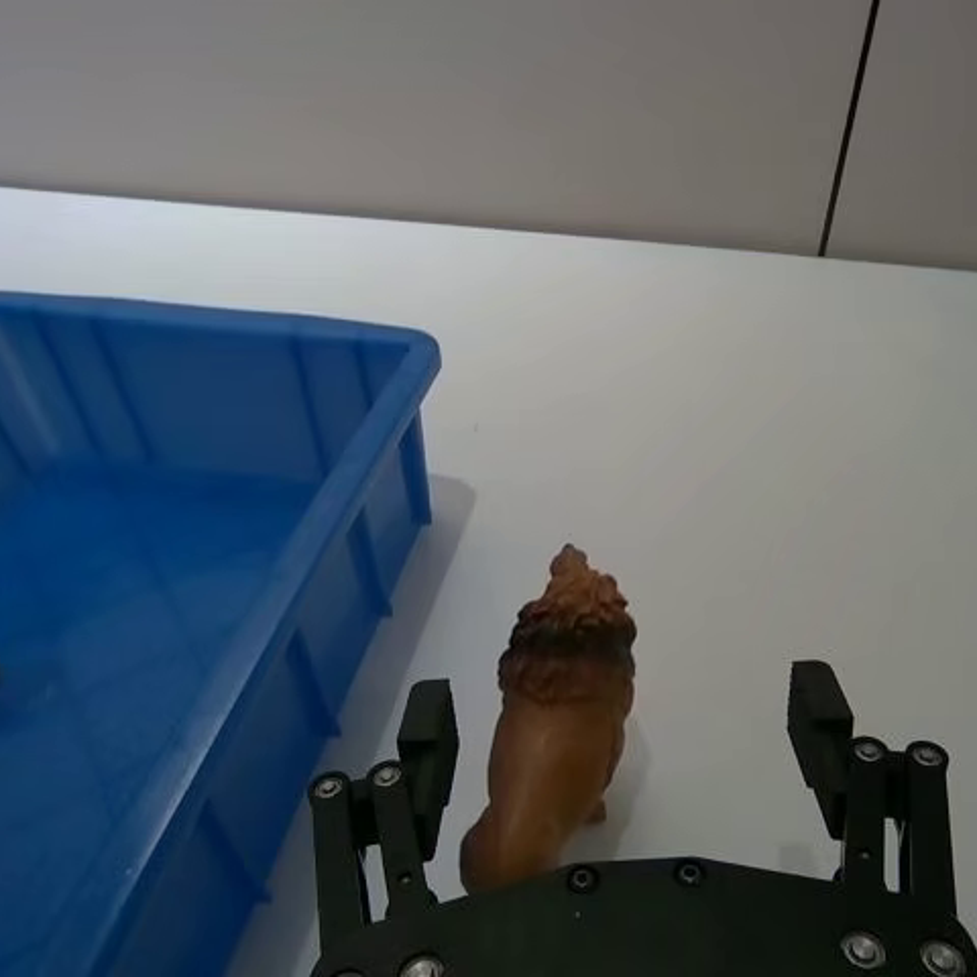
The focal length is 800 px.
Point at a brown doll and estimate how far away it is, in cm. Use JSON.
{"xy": [568, 662], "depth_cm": 19.1}
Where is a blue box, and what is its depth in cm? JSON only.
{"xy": [192, 497], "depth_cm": 31.3}
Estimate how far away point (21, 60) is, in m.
0.494
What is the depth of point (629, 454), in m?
0.351
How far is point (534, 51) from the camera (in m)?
0.459
